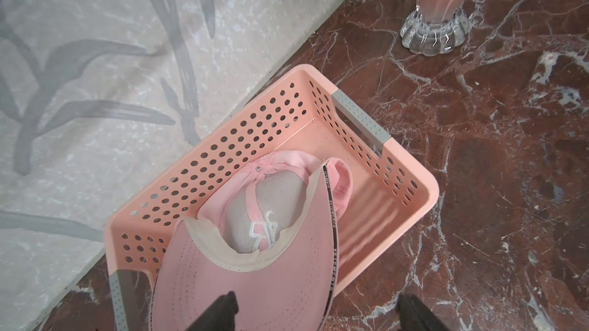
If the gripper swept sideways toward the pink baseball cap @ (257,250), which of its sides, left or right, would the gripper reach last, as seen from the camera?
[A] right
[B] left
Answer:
B
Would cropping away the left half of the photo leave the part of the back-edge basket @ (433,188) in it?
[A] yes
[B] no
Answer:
A
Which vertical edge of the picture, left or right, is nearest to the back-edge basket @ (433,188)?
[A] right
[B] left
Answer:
A
